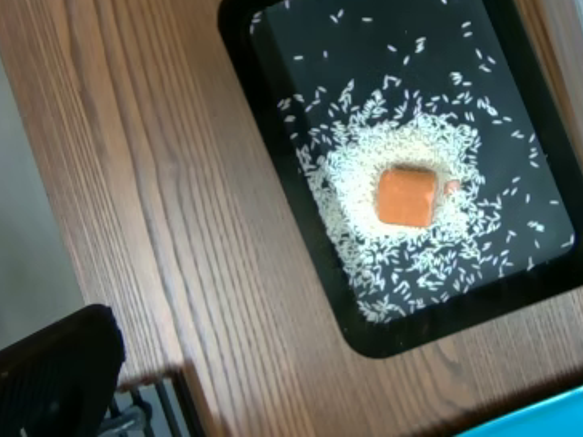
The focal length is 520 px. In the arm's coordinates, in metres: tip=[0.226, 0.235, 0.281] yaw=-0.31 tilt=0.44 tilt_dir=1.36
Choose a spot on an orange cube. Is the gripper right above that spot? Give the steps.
Orange cube: at (406, 196)
Going straight down, the gripper lands at: (383, 193)
Error right in the image ≈ 0.015 m
Error up in the image ≈ -0.001 m
Image right, in the arm's axes = (cos(yaw), sin(yaw)) = (cos(-0.31), sin(-0.31)) = (0.952, -0.305)
Image up, in the arm's axes = (-sin(yaw), cos(yaw)) = (0.305, 0.952)
Move = error right × image right + error up × image up = 0.015 × (0.952, -0.305) + (-0.001) × (0.305, 0.952) = (0.014, -0.006) m
Goal = tip + move = (0.226, 0.235) + (0.014, -0.006) = (0.240, 0.229) m
Length of the move = √(0.014² + (-0.006)²) = 0.015 m
Lined up (within 0.02 m)? 0.015 < 0.02, so yes
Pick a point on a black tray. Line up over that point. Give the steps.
Black tray: at (333, 37)
Going straight down, the gripper lands at: (383, 193)
Error right in the image ≈ -0.038 m
Error up in the image ≈ 0.111 m
Image right, in the arm's axes = (cos(yaw), sin(yaw)) = (cos(-0.31), sin(-0.31)) = (0.952, -0.305)
Image up, in the arm's axes = (-sin(yaw), cos(yaw)) = (0.305, 0.952)
Move = error right × image right + error up × image up = -0.038 × (0.952, -0.305) + 0.111 × (0.305, 0.952) = (-0.002, 0.117) m
Goal = tip + move = (0.226, 0.235) + (-0.002, 0.117) = (0.224, 0.352) m
Length of the move = √((-0.002)² + 0.117²) = 0.117 m
Lined up already (within 0.02 m)? 0.117 ≥ 0.02, so no
